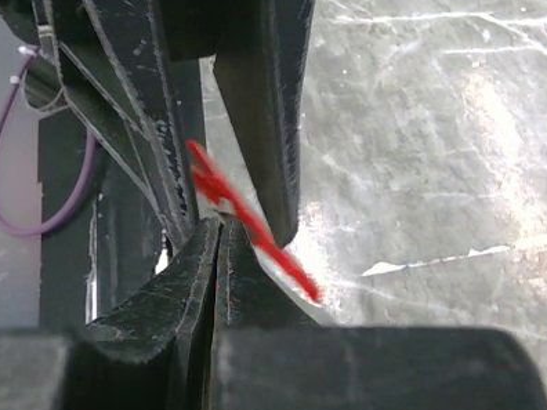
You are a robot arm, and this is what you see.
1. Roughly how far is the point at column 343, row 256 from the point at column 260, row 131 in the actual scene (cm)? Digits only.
21.0
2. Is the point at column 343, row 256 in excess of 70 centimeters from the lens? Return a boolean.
False
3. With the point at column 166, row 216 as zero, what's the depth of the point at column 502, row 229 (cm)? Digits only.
17.9
